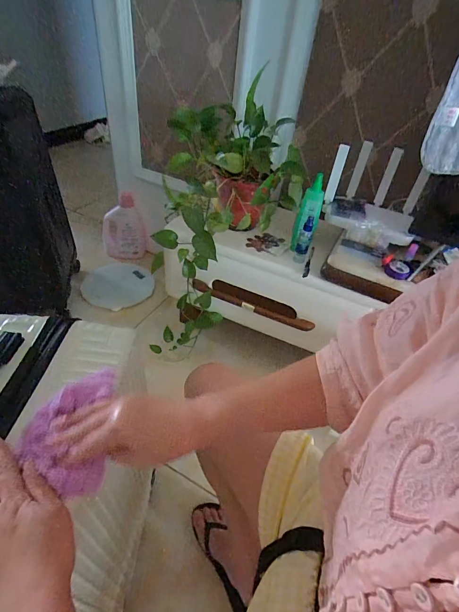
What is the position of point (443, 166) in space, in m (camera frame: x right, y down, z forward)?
(0.416, -0.271, 0.638)

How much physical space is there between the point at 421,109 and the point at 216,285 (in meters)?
0.630

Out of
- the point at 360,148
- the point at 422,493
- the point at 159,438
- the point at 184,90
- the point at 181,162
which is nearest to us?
the point at 422,493

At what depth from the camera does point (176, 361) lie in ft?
3.472

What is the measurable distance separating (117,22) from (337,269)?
2.860 feet

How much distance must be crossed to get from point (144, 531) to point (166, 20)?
115.5cm

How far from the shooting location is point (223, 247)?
81.9 centimetres

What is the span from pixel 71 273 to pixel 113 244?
22.9 cm

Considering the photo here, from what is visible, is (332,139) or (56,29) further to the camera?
(56,29)

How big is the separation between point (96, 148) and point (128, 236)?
0.650 m

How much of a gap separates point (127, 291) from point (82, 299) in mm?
152

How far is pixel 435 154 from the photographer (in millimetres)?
633

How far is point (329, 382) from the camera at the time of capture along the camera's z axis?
0.360 metres

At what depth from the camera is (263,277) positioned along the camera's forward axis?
2.709 feet

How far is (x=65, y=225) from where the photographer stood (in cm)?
106.7

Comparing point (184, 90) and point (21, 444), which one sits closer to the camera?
point (21, 444)

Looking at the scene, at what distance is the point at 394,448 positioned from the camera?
0.715 ft

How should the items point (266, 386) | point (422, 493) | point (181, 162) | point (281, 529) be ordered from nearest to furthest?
1. point (422, 493)
2. point (266, 386)
3. point (281, 529)
4. point (181, 162)

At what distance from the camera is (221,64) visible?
82.0cm

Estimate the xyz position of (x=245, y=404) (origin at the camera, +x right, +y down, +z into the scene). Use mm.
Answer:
(18, 111, 367)

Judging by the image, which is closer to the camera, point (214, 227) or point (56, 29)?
point (214, 227)

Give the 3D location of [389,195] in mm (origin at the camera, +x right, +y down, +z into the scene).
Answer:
(447, -309, 917)

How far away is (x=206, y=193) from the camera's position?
0.716m
